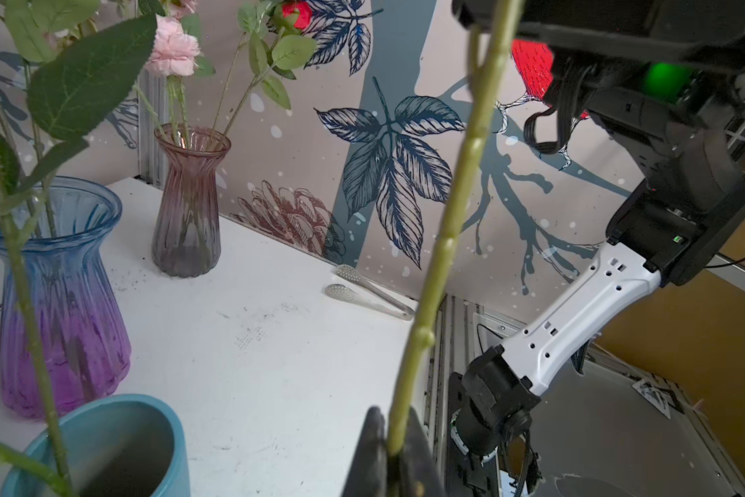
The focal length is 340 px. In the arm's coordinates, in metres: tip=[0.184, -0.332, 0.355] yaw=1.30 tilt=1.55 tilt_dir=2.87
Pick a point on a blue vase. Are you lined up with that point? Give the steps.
Blue vase: pixel (123, 432)
Where the gripper would land if lowered straight down: (386, 423)
Gap right in the picture ≈ -0.119 m
Gap up in the picture ≈ 0.068 m, ignoring height (the point only appears below the landing spot because of the viewpoint)
Picture right, in the arm's axes = (cos(yaw), sin(yaw)) = (cos(1.30), sin(1.30)) = (0.267, 0.964)
Picture up, in the arm's axes = (-sin(yaw), cos(yaw)) = (-0.964, 0.267)
Move = gap right * picture right + gap up * picture up = -0.119 * (0.267, 0.964) + 0.068 * (-0.964, 0.267) = (-0.097, -0.097) m
Goal = tip + move = (0.184, -0.332) + (-0.097, -0.097) = (0.087, -0.429) m
Distance to move = sqrt((-0.097)^2 + (-0.097)^2) = 0.137 m
Lined up (within 0.02 m)? 0.137 >= 0.02, so no
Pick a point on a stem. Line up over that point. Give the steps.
Stem: pixel (13, 455)
Where the gripper would land if lowered straight down: (386, 423)
Gap right in the picture ≈ -0.139 m
Gap up in the picture ≈ 0.031 m, ignoring height (the point only appears below the landing spot because of the viewpoint)
Picture right, in the arm's axes = (cos(yaw), sin(yaw)) = (cos(1.30), sin(1.30)) = (0.267, 0.964)
Picture up, in the arm's axes = (-sin(yaw), cos(yaw)) = (-0.964, 0.267)
Move = gap right * picture right + gap up * picture up = -0.139 * (0.267, 0.964) + 0.031 * (-0.964, 0.267) = (-0.067, -0.126) m
Goal = tip + move = (0.184, -0.332) + (-0.067, -0.126) = (0.117, -0.458) m
Distance to move = sqrt((-0.067)^2 + (-0.126)^2) = 0.143 m
Lined up before moving (within 0.02 m)? 0.143 >= 0.02, so no
